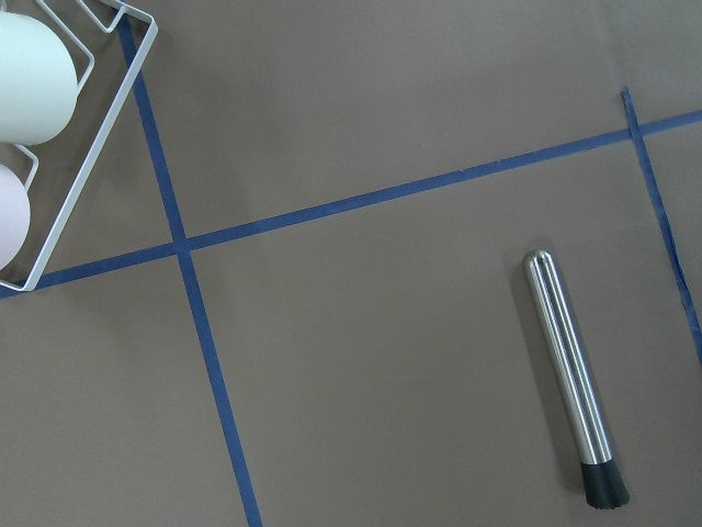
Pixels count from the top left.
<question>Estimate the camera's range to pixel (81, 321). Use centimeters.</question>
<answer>Its depth is about 37.8cm.</answer>
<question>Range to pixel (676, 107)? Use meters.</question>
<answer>I'd estimate 0.458m.</answer>
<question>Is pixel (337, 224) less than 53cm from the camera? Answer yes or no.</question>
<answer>Yes.</answer>
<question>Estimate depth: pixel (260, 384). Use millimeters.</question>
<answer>About 392mm.</answer>
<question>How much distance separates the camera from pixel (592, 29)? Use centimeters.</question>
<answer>It's 45.3cm away.</answer>
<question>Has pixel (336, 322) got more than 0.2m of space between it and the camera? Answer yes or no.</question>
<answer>Yes.</answer>
